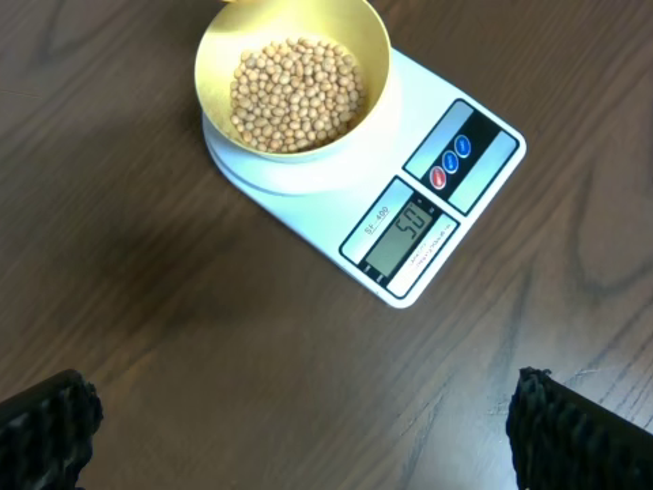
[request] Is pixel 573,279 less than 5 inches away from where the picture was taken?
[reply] no
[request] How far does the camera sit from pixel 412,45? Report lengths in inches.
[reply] 13.9
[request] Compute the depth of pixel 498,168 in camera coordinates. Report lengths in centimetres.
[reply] 31.0
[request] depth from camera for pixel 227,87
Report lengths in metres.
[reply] 0.298
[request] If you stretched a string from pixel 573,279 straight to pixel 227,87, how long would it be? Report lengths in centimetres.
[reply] 26.9
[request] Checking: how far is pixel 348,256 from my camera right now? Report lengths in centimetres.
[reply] 29.9
